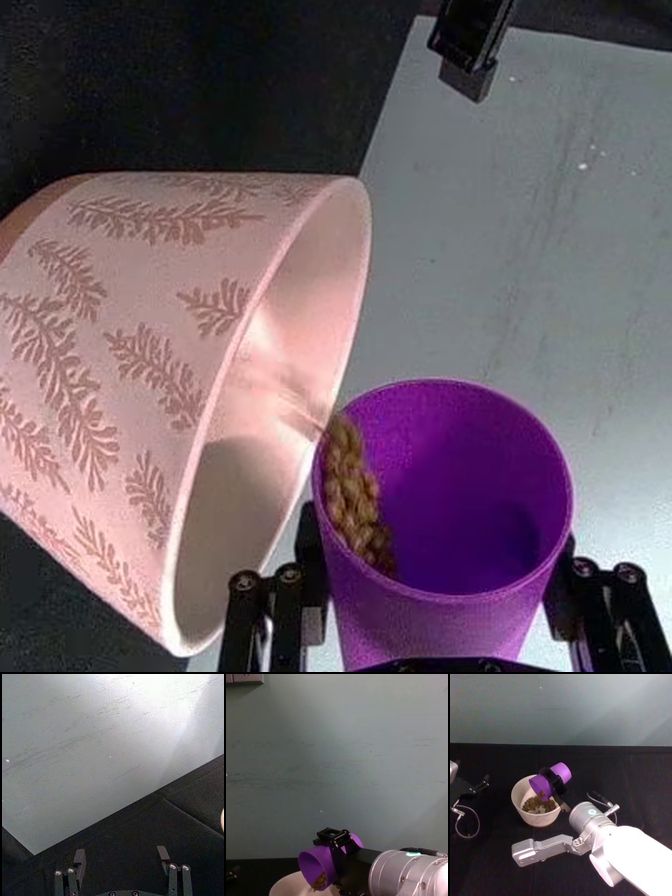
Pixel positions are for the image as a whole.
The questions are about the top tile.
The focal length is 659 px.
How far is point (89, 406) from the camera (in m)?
0.136
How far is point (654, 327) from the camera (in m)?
0.747
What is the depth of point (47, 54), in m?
0.163
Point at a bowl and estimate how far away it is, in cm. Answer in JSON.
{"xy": [154, 384], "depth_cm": 13.1}
